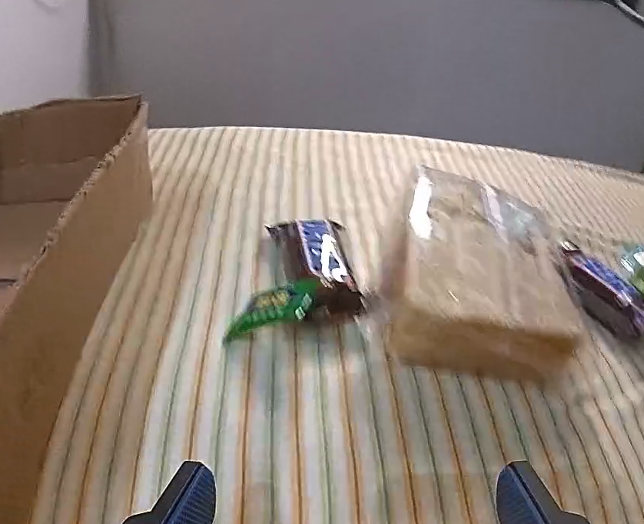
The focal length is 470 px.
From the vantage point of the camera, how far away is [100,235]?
186mm

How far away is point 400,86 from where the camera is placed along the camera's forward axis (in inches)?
30.00

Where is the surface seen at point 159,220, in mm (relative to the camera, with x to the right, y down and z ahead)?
(-91, -25, 255)

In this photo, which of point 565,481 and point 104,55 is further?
point 104,55

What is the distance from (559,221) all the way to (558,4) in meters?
0.613

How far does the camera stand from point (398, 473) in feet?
0.471

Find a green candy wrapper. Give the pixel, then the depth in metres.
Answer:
(273, 309), 0.186 metres

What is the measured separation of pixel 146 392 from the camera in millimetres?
162

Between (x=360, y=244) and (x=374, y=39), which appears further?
(x=374, y=39)

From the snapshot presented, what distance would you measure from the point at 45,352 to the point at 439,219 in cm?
16.3

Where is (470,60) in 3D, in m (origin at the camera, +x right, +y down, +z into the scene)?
(0.243, -0.354, 0.734)

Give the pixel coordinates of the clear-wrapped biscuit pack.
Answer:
(481, 286)

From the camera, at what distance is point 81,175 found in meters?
0.253

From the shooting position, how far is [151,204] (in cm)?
26.1

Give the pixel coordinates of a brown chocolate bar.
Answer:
(319, 265)

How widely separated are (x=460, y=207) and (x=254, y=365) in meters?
0.116

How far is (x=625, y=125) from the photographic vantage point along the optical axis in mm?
814

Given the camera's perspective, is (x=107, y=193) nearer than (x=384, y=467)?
No

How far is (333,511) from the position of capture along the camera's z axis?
0.131 m

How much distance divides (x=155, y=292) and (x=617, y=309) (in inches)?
8.90
